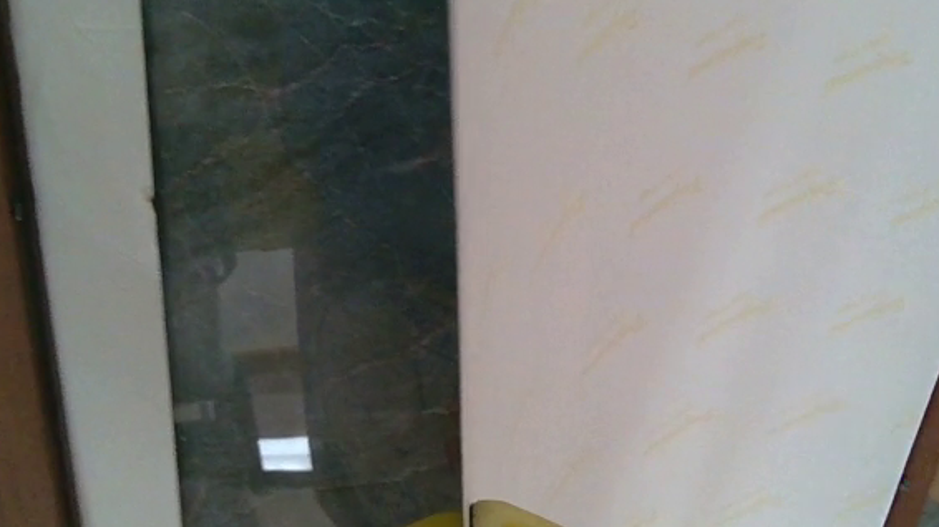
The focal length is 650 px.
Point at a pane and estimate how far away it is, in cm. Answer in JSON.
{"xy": [297, 9], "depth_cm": 15.8}
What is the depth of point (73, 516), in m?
0.182
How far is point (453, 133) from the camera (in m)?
0.180
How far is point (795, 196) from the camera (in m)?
0.216
